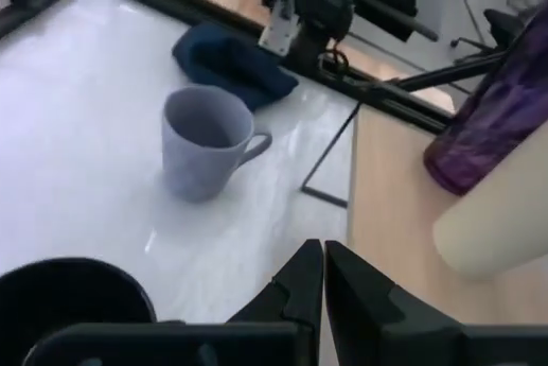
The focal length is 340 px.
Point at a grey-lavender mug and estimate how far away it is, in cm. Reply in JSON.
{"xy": [208, 117], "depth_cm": 38.2}
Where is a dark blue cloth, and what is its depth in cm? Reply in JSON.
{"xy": [224, 63], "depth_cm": 48.7}
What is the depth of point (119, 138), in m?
0.452
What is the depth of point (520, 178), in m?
0.210
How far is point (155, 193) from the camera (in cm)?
42.2
